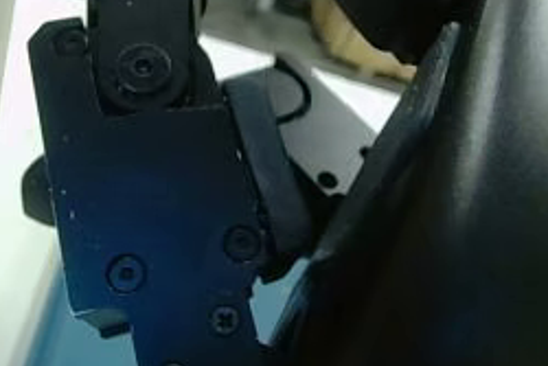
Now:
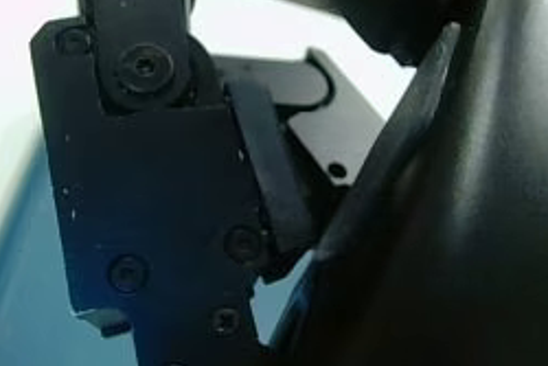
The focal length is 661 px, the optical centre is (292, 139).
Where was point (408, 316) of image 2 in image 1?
on the gripper
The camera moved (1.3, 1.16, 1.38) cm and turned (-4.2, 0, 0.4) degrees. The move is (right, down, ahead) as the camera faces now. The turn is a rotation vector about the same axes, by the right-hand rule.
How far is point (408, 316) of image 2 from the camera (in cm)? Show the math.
Match in image 1: it moves with the camera, so can't triangulate
Estimated depth ≈ 5.6 cm
